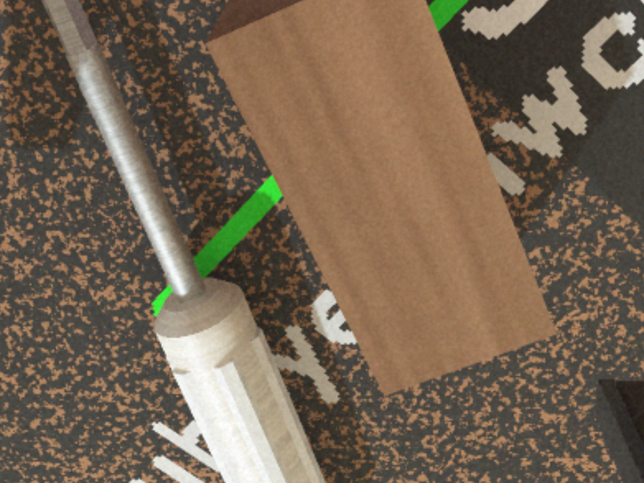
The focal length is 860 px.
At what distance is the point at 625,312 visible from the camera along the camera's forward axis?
15.8 centimetres

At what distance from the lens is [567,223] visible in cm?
15.0

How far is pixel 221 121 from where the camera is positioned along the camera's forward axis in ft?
0.464

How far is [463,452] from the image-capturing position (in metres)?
0.173

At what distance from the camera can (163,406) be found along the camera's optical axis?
16.8cm

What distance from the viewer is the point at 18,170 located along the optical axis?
146 millimetres

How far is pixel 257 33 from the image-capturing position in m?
0.106

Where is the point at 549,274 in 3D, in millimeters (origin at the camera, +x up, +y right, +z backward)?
(-6, 41, -154)

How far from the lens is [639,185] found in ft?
0.480

